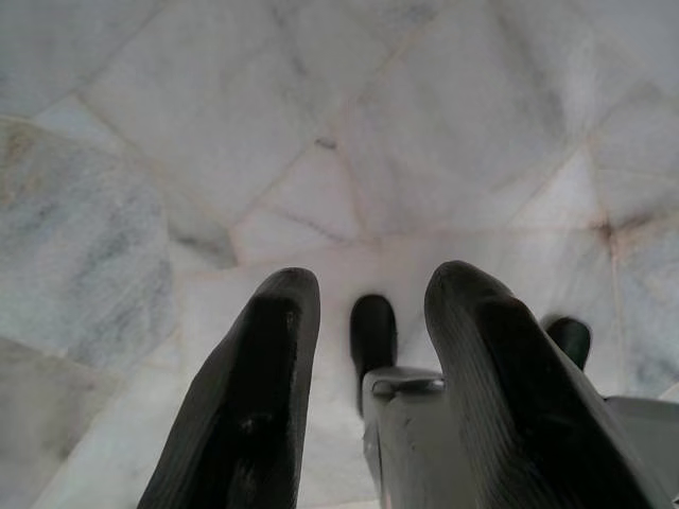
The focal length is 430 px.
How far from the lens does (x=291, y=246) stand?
0.672m

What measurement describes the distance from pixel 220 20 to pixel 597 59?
61.4cm

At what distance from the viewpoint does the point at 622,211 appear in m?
0.693

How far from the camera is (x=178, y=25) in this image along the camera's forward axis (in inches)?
27.02

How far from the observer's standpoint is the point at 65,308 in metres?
0.673

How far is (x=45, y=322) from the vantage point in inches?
26.44

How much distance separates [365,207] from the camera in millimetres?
677

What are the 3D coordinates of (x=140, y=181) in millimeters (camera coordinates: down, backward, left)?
(-107, -678, 315)

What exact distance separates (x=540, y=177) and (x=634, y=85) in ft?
0.739

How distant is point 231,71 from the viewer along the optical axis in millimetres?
684

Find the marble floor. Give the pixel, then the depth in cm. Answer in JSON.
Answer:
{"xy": [317, 126], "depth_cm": 68.2}

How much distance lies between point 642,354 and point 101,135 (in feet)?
3.030

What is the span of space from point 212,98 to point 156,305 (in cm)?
33.8

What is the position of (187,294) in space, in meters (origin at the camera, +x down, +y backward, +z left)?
(0.068, -0.675, 0.241)

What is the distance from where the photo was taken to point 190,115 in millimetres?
680
